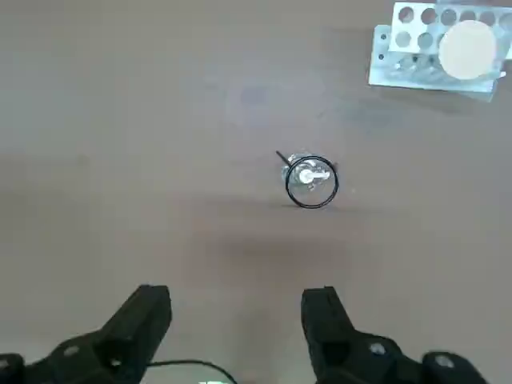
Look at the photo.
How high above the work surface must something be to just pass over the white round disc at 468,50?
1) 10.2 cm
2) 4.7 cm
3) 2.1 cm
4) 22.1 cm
1) 10.2 cm
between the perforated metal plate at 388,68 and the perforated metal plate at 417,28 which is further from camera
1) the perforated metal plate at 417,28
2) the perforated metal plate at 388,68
2) the perforated metal plate at 388,68
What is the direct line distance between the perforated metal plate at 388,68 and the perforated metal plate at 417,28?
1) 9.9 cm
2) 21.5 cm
1) 9.9 cm
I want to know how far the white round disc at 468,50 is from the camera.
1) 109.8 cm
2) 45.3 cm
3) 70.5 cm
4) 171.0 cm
2) 45.3 cm
